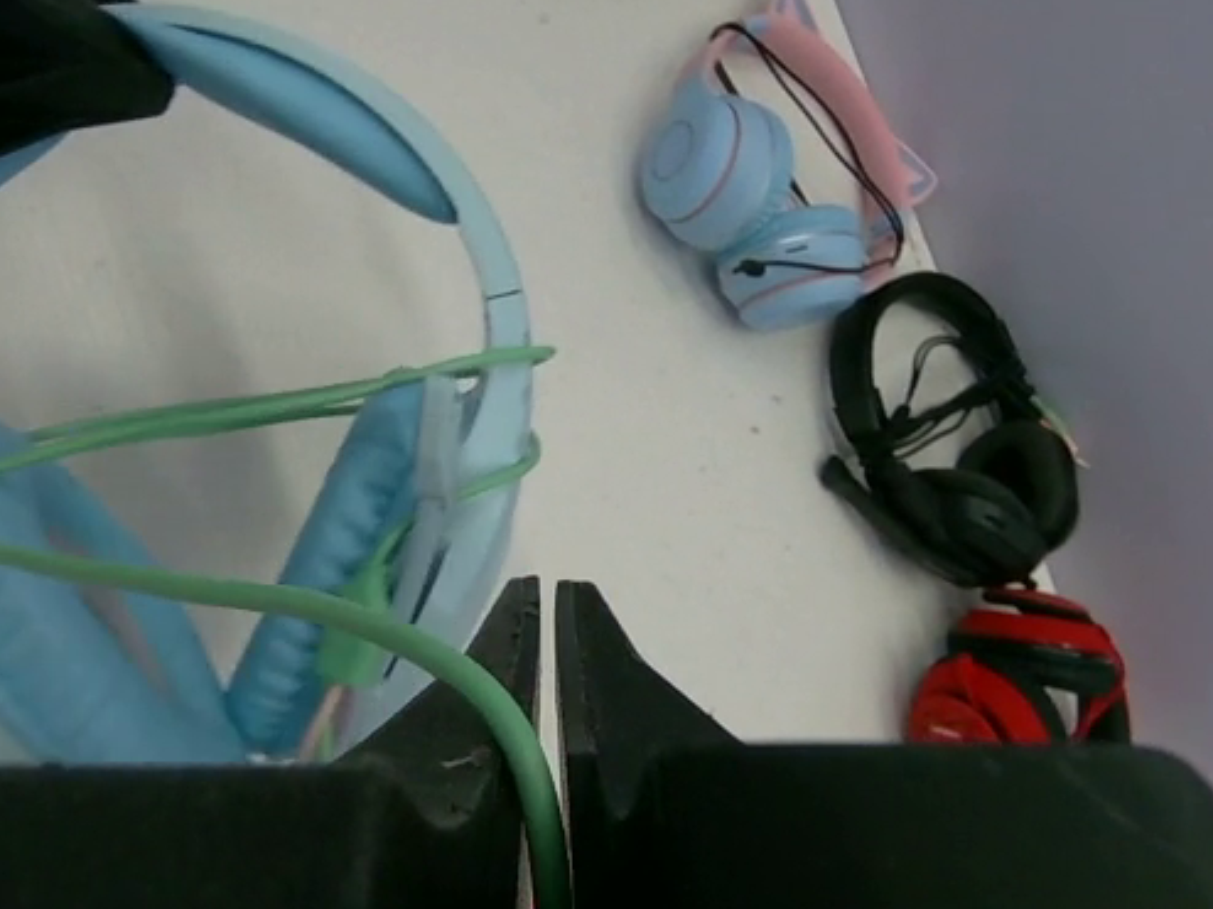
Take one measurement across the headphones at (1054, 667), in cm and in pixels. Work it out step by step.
True span ≈ 11.2 cm
Edges: (934, 667), (1123, 667)
Span in the image = 1123 − 934 = 189 px
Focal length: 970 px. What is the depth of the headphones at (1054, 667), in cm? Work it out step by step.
Depth = focal length × true span / span in the image = 970 × 11.2 / 189 = 57.5 cm
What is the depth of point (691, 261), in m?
0.557
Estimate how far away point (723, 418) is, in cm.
55.0
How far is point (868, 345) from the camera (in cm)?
56.3
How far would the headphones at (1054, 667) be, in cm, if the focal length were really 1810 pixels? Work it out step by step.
Depth = focal length × true span / span in the image = 1810 × 11.2 / 189 = 107.3 cm
